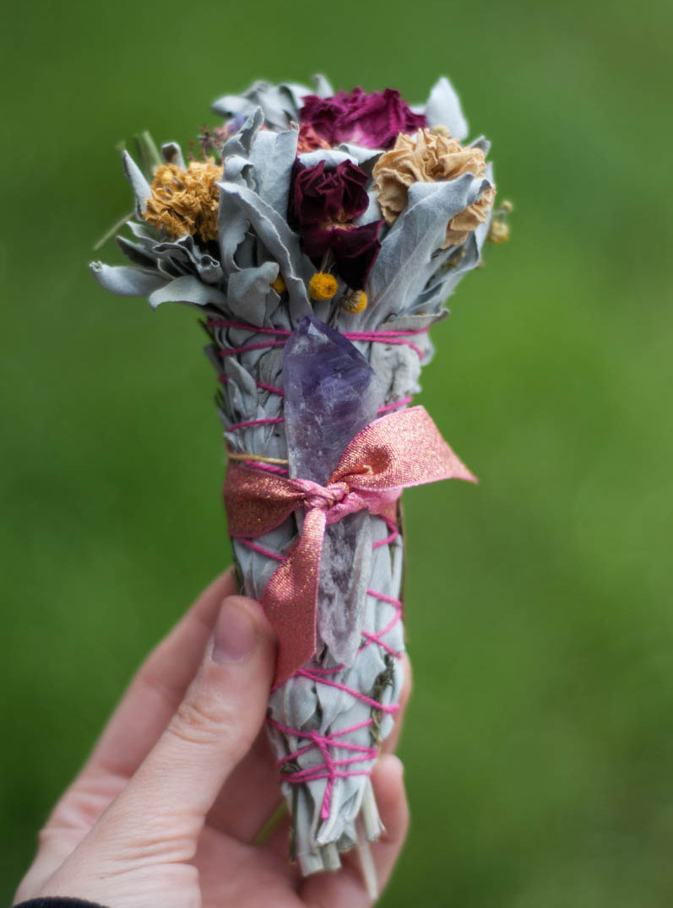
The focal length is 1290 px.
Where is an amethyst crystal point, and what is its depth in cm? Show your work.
Pixel: (315, 455)
Edges: (315, 319), (348, 665)
Apparent span = sqrt((348 - 315)^2 + (665 - 319)^2) = 348 px
True span: about 8.7 cm
Depth = focal length * true span / apparent span = 1290 * 8.7 / 348 = 32.2 cm
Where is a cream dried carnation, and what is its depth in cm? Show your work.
Pixel: (431, 169)
Edges: (382, 154), (490, 207)
Apparent span = sqrt((490 - 382)^2 + (207 - 154)^2) = 120 px
True span: about 3.0 cm
Depth = focal length * true span / apparent span = 1290 * 3.0 / 120 = 32.2 cm
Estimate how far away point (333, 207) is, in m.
0.31
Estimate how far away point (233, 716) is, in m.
0.33
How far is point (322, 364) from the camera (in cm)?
31.8
